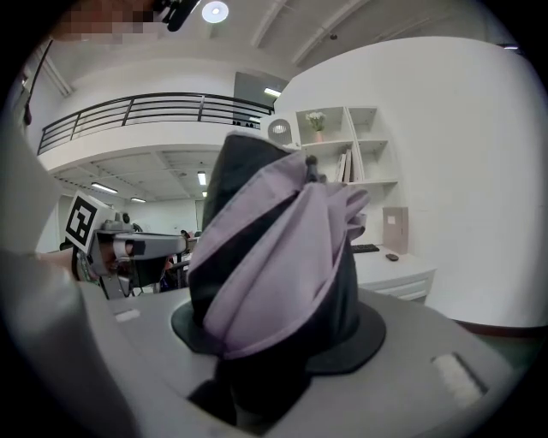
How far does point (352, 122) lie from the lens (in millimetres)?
757

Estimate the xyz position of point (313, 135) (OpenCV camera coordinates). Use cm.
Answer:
(31.9, -68.9, 97.1)

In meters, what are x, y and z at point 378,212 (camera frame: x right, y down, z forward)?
(0.903, -0.035, 0.963)

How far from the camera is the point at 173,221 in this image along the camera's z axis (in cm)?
468.2

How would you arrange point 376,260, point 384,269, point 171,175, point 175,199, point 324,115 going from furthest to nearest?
point 175,199, point 171,175, point 324,115, point 376,260, point 384,269

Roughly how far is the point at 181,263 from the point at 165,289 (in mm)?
365

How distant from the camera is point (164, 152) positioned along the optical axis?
6.756 ft

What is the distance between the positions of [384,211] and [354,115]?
0.828 metres

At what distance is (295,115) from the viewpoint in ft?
2.776

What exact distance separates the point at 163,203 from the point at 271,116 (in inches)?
232.51

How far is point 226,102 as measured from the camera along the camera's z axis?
2109mm

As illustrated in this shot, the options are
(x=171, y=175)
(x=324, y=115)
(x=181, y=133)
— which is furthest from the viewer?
(x=171, y=175)

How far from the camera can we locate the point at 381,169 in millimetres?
865

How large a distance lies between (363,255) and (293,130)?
1047mm

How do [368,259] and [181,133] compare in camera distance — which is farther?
[181,133]

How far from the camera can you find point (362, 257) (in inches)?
29.91

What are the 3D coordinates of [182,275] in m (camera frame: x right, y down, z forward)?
(-0.906, 0.577, 1.031)

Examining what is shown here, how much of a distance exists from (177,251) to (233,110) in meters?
3.156

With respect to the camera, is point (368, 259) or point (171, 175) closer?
point (368, 259)

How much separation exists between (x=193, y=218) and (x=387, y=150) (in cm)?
636.6

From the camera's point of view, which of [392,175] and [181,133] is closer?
[392,175]

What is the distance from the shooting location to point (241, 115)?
2.296 meters

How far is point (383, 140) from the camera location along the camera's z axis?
70.6cm
